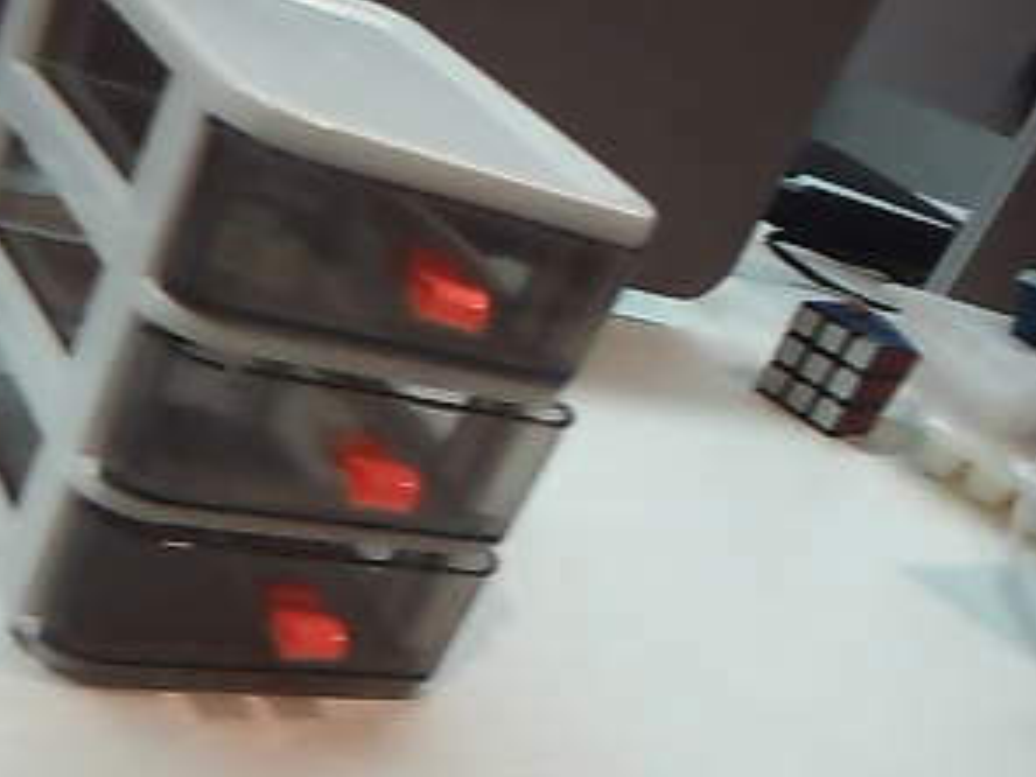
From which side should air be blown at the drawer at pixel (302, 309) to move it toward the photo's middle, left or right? Left.
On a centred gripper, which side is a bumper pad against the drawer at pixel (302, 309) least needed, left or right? Right.
